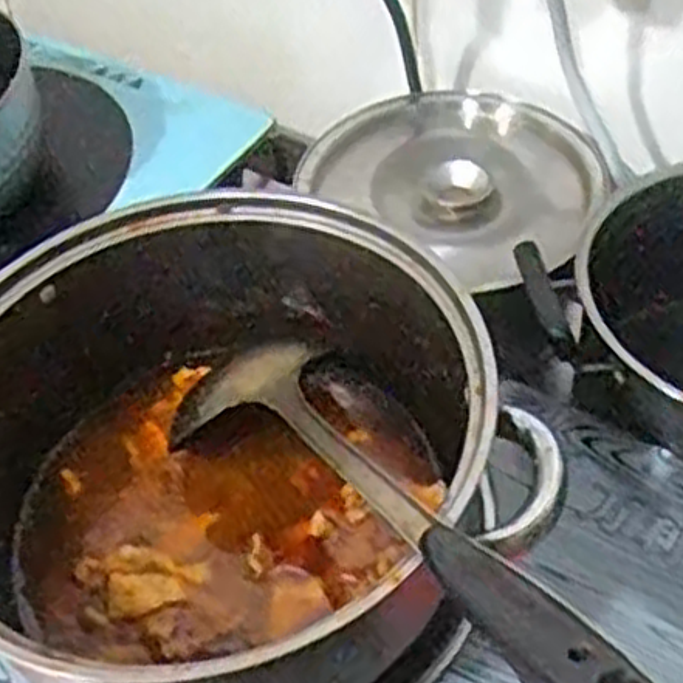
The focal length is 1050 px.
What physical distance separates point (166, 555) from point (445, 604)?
131 mm

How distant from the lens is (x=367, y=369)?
494 millimetres

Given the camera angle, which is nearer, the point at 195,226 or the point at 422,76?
the point at 195,226

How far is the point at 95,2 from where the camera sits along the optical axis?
0.913m

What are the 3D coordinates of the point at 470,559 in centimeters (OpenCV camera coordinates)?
(5.5, 9.3, 45.4)

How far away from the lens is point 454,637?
450 mm

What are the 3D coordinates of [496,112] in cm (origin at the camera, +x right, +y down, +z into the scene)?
(9.0, -13.3, 60.1)

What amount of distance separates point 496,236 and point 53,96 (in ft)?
1.065

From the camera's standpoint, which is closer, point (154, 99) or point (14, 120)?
point (14, 120)

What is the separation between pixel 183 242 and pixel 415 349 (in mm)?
124

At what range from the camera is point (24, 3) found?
895 millimetres

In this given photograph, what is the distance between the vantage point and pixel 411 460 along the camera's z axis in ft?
1.615

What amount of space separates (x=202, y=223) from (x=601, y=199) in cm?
23.0

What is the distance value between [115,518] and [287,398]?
103 mm

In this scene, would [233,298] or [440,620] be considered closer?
[440,620]

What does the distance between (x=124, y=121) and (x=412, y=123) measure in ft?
0.845

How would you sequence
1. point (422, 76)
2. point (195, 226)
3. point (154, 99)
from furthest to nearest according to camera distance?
1. point (154, 99)
2. point (422, 76)
3. point (195, 226)

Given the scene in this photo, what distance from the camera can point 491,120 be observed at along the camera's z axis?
603mm

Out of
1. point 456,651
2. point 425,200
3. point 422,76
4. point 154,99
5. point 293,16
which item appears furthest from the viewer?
point 293,16

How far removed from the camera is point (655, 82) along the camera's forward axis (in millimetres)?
606

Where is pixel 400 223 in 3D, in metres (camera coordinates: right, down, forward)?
(0.035, -0.071, 0.626)

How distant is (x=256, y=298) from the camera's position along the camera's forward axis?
0.533 metres

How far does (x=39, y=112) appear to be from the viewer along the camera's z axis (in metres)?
0.717
